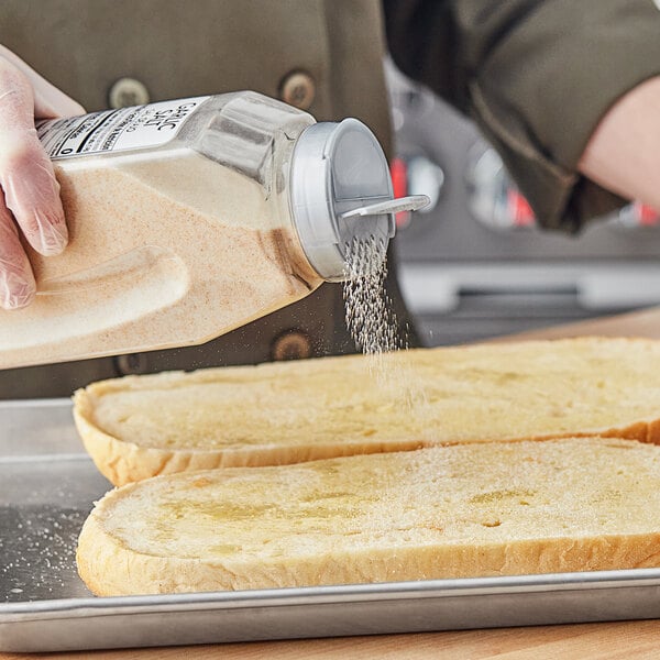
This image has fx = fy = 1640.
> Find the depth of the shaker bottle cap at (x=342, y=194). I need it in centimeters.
Somewhere near 64.0cm.
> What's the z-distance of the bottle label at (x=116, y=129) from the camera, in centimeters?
I'd say 65.2cm.
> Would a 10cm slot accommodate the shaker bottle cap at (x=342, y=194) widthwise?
yes
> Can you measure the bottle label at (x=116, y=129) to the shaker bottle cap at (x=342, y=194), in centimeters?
roughly 9.5cm
